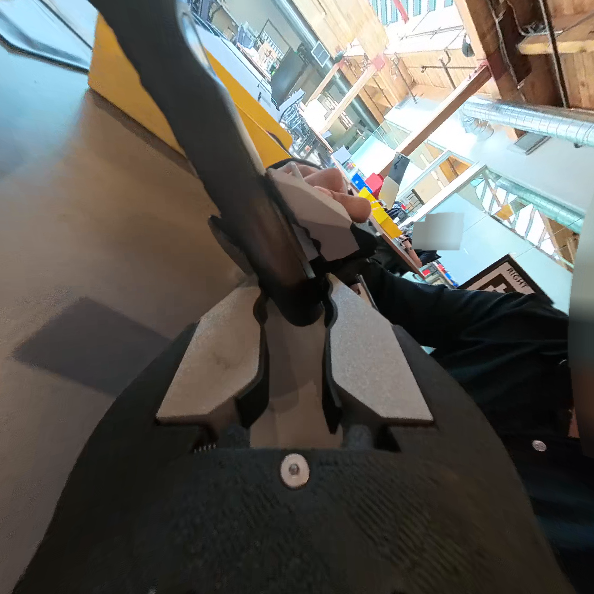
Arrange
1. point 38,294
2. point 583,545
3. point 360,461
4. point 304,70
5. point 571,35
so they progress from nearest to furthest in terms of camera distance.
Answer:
point 360,461 < point 38,294 < point 583,545 < point 571,35 < point 304,70

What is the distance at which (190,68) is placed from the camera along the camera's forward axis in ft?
0.279

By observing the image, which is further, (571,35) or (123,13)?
(571,35)

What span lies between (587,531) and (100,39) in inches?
26.87

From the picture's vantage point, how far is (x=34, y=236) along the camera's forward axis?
0.154 metres

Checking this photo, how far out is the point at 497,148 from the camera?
415.8cm

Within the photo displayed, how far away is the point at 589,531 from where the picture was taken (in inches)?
9.07

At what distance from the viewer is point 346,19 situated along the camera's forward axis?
490.0 cm

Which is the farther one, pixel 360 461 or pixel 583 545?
pixel 583 545

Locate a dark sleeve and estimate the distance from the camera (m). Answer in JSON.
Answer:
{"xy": [467, 333], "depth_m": 0.393}

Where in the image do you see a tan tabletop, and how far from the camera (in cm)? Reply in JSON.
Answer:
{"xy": [80, 241], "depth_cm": 17.2}

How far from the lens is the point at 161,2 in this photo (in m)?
0.078

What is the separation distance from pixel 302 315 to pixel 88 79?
0.390 metres

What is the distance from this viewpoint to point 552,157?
3.474m

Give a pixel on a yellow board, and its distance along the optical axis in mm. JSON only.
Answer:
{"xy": [128, 80], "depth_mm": 288}

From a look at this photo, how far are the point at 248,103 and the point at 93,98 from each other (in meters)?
0.269

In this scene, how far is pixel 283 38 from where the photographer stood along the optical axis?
16.253 ft

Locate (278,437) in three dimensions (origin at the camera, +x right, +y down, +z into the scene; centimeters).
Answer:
(-1.4, 10.6, 18.8)

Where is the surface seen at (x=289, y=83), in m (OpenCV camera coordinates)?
(-0.143, -4.044, 4.711)

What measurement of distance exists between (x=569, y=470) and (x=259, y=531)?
40.4 centimetres
